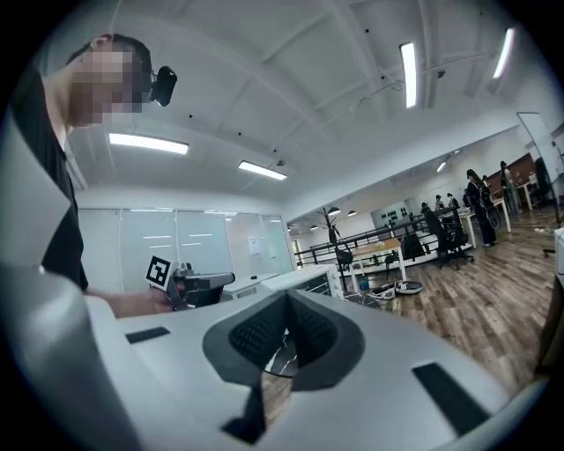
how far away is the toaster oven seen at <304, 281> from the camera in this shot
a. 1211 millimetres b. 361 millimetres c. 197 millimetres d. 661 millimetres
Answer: d.
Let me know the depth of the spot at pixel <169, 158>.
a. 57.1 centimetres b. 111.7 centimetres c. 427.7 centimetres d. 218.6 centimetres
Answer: d.
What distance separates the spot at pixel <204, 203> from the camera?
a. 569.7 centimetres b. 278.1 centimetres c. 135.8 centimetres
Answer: b.
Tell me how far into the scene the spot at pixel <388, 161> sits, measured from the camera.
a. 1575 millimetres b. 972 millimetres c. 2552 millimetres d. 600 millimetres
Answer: c.
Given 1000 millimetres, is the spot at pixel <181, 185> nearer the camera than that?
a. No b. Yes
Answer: a.
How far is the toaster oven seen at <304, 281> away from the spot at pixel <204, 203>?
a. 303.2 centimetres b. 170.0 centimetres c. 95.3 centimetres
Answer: a.
